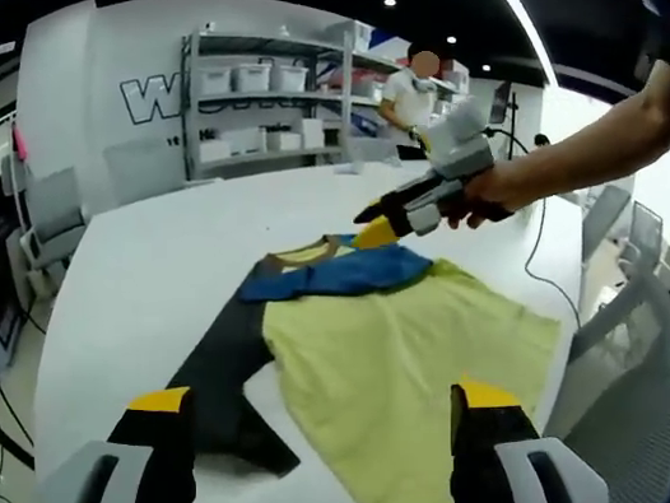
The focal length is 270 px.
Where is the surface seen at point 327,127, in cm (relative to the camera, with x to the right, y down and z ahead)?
(-7.0, -144.0, 291.9)

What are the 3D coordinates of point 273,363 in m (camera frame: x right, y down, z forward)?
(-0.064, 0.116, 0.259)

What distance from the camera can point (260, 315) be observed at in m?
0.32

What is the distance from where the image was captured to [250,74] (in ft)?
5.81

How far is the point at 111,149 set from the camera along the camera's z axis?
0.96 metres

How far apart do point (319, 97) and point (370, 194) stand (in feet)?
6.08

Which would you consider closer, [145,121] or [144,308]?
[144,308]

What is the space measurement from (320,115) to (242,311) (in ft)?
10.41

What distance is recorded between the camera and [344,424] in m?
0.20

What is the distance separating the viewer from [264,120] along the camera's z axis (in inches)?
102.77

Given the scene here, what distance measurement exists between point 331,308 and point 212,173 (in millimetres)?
2451

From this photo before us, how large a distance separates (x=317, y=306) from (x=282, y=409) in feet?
0.50

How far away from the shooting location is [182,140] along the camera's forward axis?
214.2 centimetres

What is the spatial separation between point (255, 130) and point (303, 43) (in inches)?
38.49

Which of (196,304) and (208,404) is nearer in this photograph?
(208,404)

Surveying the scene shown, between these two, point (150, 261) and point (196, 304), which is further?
point (150, 261)

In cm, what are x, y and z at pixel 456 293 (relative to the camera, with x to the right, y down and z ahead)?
(18.6, 6.2, 37.9)

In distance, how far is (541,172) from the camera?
0.22 metres

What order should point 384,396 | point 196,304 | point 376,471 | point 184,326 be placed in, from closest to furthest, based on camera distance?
point 376,471 < point 384,396 < point 184,326 < point 196,304

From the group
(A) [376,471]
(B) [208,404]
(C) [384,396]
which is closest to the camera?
(A) [376,471]

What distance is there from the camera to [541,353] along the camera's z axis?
26.0 cm

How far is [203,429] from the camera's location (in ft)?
0.51

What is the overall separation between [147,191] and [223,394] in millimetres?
1403
